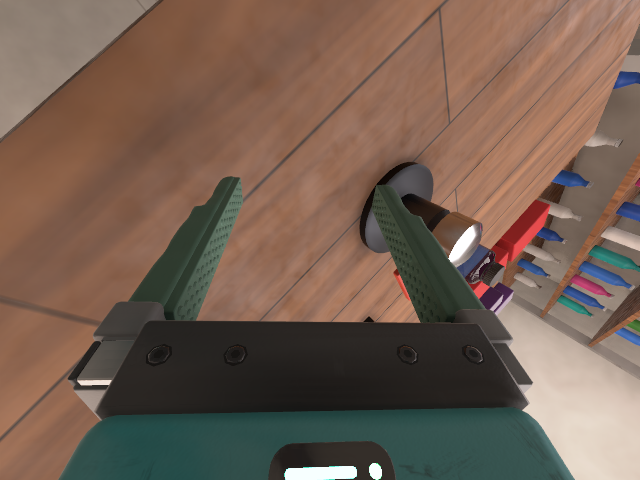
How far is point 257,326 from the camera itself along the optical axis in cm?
6.2

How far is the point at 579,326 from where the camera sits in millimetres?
3293

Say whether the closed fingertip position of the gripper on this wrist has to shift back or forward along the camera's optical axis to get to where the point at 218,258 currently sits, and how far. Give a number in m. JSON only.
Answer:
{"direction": "back", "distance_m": 0.050}

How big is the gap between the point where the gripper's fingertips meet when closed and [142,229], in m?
0.115

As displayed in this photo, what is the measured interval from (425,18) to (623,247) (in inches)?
139.40

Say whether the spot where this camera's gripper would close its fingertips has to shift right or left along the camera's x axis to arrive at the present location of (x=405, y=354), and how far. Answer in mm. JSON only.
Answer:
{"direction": "right", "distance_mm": 25}

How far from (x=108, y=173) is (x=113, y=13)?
814 mm

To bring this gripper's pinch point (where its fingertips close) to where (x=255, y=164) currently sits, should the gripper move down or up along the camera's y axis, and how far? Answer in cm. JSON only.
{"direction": "up", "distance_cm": 2.8}

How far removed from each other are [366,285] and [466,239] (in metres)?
0.169

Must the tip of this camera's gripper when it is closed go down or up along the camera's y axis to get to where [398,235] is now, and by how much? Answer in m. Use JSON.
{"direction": "down", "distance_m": 0.027}

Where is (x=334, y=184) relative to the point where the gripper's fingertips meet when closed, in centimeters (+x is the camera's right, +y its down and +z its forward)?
(2.1, -2.5, 9.3)

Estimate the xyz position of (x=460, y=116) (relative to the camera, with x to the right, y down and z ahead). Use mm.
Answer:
(170, -149, 324)

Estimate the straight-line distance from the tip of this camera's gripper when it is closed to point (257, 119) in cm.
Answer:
7.0

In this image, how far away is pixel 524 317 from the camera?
3.579 meters

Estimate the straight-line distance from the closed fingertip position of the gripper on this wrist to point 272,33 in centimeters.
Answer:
10.2

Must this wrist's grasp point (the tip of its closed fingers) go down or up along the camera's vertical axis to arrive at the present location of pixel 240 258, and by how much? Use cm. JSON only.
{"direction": "down", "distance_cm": 4.5}

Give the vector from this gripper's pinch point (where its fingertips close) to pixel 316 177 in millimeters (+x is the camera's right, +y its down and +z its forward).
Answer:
(3, -28, 76)

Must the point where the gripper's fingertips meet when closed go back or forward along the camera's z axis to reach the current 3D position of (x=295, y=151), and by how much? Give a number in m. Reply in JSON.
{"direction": "forward", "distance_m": 0.051}

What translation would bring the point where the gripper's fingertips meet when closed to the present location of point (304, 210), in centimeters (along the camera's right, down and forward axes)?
(-0.8, 0.1, 8.8)

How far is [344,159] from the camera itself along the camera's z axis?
251 millimetres
